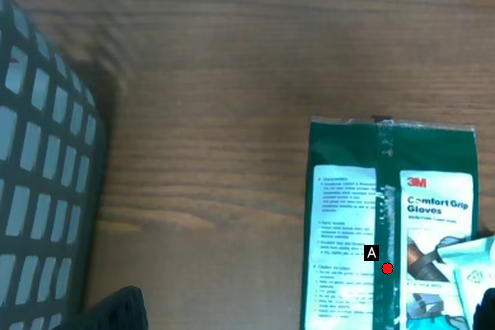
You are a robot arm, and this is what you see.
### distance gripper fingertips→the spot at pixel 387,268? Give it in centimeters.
Roughly 23.1 centimeters

